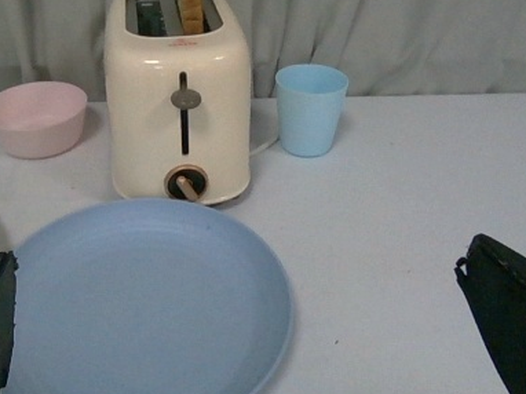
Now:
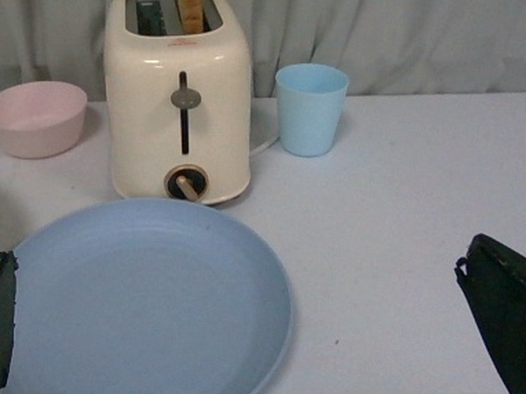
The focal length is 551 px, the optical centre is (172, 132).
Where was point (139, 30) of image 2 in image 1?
[139, 31]
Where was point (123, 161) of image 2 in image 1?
[123, 162]
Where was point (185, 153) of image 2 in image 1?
[185, 154]
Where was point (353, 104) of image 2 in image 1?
[352, 104]
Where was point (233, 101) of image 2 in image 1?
[233, 101]
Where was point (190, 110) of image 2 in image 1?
[190, 111]
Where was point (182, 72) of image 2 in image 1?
[182, 72]
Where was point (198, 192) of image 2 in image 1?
[198, 192]
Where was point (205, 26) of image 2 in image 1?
[205, 27]
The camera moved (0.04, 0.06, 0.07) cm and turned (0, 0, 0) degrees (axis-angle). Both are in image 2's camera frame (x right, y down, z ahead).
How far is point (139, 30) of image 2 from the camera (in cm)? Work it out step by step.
In image 1: (139, 31)
Lens distortion: small
Corrected for the turn = (139, 31) rotated by (0, 0, 0) degrees = (139, 31)
Parallax in y = 31 − 30 = 1 px, too small to triangulate
Estimated depth ≈ 51.3 cm
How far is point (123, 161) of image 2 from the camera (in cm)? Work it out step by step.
In image 1: (123, 162)
Lens distortion: small
Corrected for the turn = (123, 162) rotated by (0, 0, 0) degrees = (123, 162)
Parallax in y = 162 − 161 = 1 px, too small to triangulate
Estimated depth ≈ 50.3 cm
